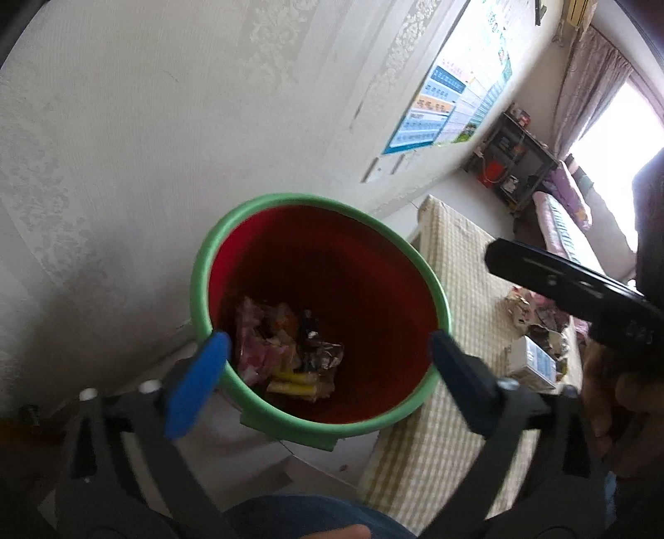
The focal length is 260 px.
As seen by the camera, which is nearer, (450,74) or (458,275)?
(458,275)

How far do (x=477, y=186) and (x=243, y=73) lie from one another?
2.280m

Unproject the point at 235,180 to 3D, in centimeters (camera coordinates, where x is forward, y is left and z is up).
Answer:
(32.8, 13.2, 11.2)

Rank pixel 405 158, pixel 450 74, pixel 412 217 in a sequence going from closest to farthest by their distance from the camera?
1. pixel 450 74
2. pixel 405 158
3. pixel 412 217

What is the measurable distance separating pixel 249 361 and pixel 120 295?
0.224 metres

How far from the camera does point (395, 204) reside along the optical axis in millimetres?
1096

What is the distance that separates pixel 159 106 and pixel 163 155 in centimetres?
5.8

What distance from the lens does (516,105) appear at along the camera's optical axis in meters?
1.650

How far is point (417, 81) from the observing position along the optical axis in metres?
0.435

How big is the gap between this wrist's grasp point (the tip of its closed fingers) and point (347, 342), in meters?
0.278

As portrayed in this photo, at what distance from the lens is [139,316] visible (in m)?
0.350

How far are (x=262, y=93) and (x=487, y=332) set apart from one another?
1.378 feet

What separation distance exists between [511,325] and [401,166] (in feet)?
2.055

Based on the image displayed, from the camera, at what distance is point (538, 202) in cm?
145.1

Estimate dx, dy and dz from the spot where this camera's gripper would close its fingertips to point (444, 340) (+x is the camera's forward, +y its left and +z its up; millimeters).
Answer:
(-34, -48, 1)

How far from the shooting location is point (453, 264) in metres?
0.349

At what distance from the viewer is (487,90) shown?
0.830 m

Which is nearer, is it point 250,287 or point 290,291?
point 250,287

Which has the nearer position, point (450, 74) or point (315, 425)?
point (315, 425)

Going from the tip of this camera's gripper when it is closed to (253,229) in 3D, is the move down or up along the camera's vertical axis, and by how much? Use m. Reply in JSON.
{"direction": "up", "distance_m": 0.068}

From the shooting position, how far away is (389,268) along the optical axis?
310mm

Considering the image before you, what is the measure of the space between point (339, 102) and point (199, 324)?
36.4cm

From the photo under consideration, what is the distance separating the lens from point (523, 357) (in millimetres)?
247

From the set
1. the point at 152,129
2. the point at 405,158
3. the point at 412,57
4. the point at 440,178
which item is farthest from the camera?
the point at 440,178

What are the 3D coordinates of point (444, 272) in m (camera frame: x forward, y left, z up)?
(0.330, -0.158, -0.016)

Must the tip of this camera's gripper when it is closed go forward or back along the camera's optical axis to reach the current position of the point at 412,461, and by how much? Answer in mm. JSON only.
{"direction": "forward", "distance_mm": 37}

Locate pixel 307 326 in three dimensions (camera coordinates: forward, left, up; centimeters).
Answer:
(39.8, 3.6, -10.4)
